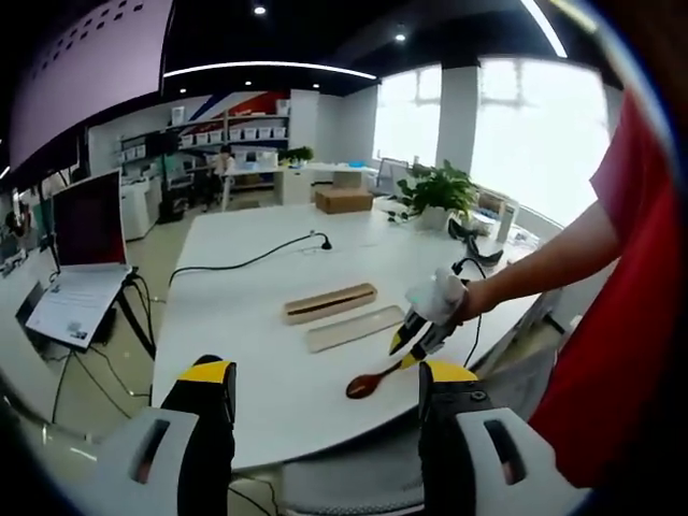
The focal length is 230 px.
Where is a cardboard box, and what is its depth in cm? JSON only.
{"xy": [333, 201], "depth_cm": 115.9}
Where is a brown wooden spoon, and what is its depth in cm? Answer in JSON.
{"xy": [363, 384], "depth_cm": 34.5}
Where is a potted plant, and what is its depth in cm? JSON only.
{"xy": [443, 190], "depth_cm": 101.9}
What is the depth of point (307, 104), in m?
4.740
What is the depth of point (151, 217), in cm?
285.3
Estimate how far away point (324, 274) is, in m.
0.662
